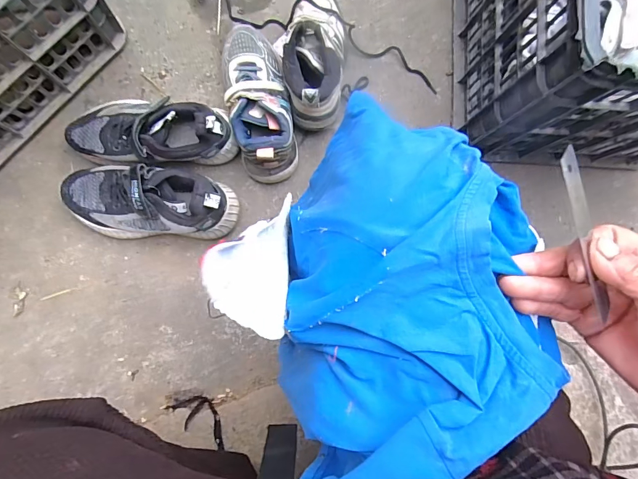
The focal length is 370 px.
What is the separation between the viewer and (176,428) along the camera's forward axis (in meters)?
0.515

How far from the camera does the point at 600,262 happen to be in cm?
20.8

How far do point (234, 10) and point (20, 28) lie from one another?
0.936 ft

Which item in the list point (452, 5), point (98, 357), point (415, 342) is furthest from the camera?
point (452, 5)

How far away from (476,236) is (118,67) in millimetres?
582

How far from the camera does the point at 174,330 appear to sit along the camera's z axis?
0.542 meters

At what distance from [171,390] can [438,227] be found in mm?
477

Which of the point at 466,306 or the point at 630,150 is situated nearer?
the point at 466,306

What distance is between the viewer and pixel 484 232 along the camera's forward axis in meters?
0.213

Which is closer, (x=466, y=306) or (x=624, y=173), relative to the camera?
(x=466, y=306)

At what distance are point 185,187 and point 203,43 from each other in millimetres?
247

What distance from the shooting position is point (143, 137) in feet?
1.564

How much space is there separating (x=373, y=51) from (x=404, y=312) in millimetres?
498

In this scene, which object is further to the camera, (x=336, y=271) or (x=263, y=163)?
(x=263, y=163)

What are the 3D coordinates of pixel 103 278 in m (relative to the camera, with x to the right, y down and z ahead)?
(-0.310, 0.056, 0.536)

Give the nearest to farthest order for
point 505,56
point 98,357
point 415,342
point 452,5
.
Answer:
point 415,342
point 505,56
point 98,357
point 452,5

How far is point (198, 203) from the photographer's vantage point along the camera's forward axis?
468 mm

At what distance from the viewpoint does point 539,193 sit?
1.974ft

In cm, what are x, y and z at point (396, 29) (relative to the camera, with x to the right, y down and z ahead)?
(12.6, -33.9, 60.3)

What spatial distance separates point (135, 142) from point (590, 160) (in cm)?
67.9

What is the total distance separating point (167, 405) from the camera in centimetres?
52.8

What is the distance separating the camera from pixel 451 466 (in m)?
0.211

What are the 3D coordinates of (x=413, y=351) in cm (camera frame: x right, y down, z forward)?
(5.7, 6.7, 22.4)
